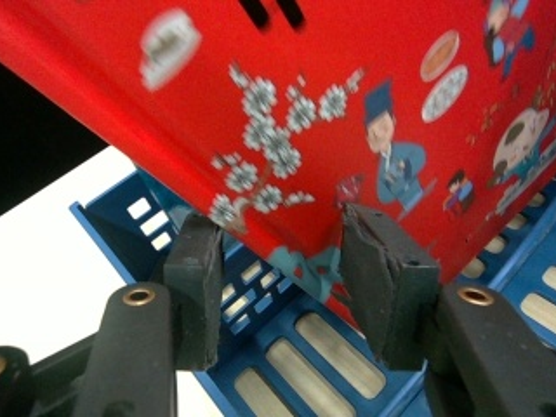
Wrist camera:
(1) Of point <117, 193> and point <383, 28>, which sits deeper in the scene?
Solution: Point <117, 193>.
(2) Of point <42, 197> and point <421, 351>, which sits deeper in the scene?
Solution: Point <42, 197>.
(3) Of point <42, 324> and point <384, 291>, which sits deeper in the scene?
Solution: Point <42, 324>.
